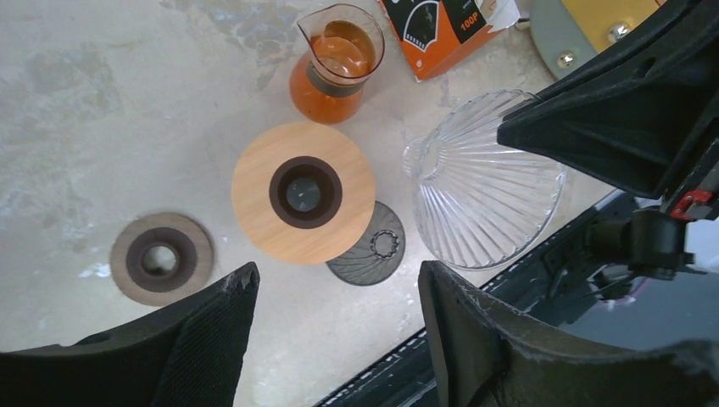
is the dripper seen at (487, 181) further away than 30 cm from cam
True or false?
False
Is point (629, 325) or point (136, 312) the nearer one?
I'd say point (136, 312).
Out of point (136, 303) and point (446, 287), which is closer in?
It looks like point (446, 287) is nearer.
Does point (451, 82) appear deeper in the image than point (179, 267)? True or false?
True
